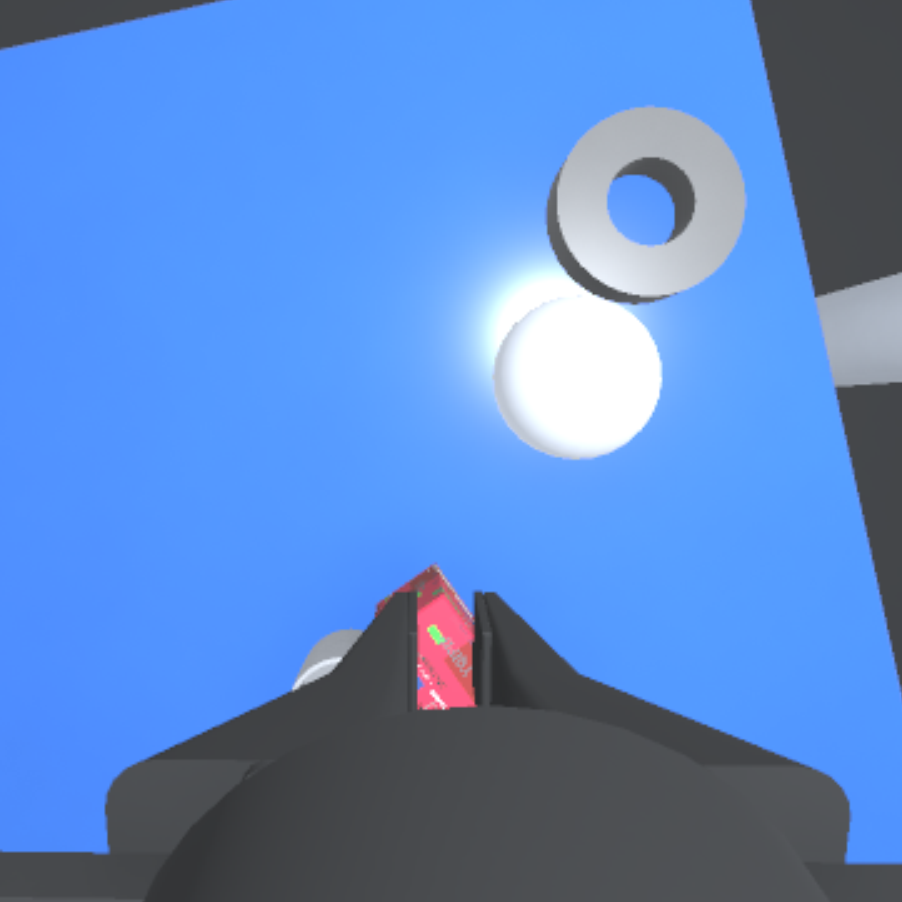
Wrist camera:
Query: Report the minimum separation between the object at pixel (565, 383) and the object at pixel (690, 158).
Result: 10 mm.
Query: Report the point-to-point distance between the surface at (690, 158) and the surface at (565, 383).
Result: 105 mm.
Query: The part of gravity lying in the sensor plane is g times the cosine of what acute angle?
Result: 85°.
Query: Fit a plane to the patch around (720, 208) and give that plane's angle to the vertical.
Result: 90°.
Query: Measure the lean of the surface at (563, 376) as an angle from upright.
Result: 69°.
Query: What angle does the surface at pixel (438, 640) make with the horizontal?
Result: 0°.
